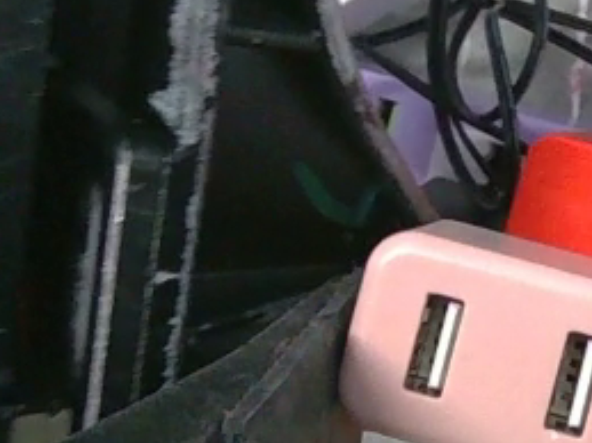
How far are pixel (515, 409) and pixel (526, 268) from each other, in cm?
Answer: 1.7 centimetres
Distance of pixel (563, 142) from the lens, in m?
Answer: 0.184 metres
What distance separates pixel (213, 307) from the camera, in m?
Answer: 0.146 metres
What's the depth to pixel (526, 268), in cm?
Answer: 11.9 centimetres
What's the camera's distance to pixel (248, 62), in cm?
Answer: 13.6 centimetres
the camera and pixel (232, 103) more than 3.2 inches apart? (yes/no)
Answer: yes
